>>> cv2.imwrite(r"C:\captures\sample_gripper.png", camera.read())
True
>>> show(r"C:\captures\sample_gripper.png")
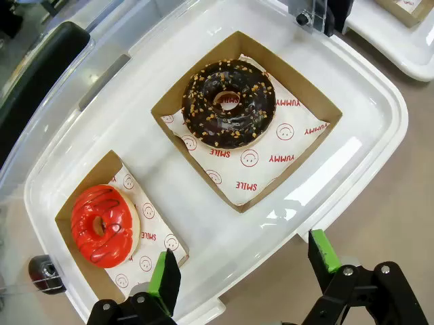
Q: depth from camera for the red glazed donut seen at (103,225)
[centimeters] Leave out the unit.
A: 25.8
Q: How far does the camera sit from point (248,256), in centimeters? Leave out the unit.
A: 22.3
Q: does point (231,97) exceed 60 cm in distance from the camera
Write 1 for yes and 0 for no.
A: 0
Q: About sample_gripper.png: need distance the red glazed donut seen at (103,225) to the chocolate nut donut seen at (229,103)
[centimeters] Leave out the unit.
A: 19.4
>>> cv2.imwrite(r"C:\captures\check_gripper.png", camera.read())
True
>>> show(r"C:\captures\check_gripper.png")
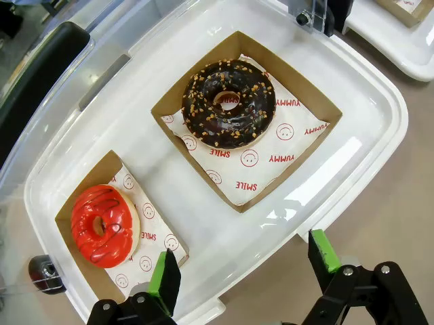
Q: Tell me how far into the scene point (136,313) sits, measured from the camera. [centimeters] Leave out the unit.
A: 8.1
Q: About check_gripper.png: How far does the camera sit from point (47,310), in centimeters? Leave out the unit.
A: 29.0
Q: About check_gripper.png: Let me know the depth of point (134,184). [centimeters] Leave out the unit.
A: 26.7
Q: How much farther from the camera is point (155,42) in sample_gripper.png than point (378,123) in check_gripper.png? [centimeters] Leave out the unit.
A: 6.8
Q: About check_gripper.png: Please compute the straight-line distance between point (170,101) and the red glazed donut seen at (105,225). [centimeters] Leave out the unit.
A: 15.1
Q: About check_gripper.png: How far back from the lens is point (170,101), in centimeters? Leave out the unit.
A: 24.8
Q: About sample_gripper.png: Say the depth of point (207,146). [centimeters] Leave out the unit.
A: 23.6
